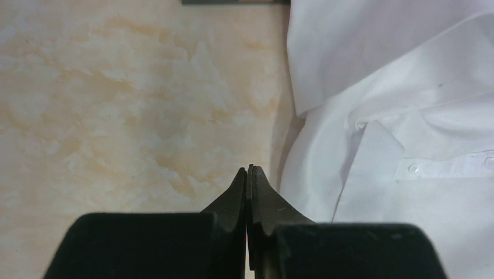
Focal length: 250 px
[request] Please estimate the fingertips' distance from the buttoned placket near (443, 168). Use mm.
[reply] ~226mm.
